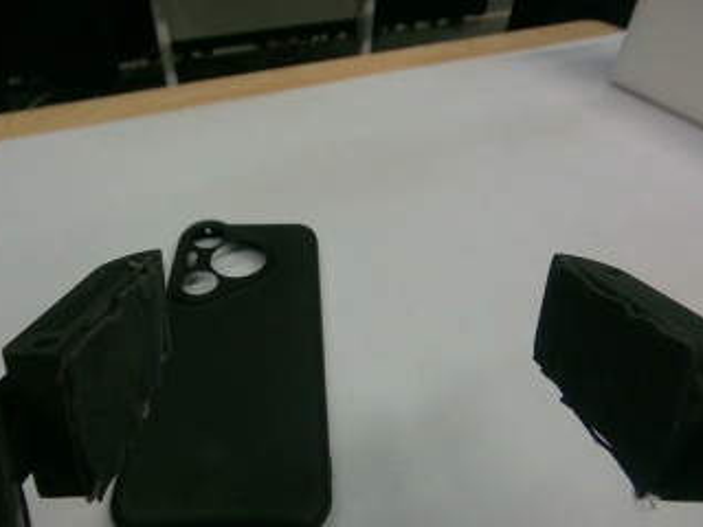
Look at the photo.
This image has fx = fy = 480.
<question>Which is the more faraway one, the phone case at [236, 372] or pixel [183, 260]?</question>
<answer>pixel [183, 260]</answer>
<question>Which of pixel [611, 356] or pixel [328, 196] is the shorter distance from the camera?</question>
<answer>pixel [611, 356]</answer>
<question>Find the depth of pixel [269, 359]. I need it in centimetres. Leave out the unit.</question>
<answer>20.2</answer>
<question>distance from camera to pixel [269, 266], in centimetres? Leave out the unit.</question>
<answer>24.4</answer>
<question>Determine whether pixel [216, 378] is positioned farther from the camera than pixel [695, 178].</question>
<answer>No</answer>
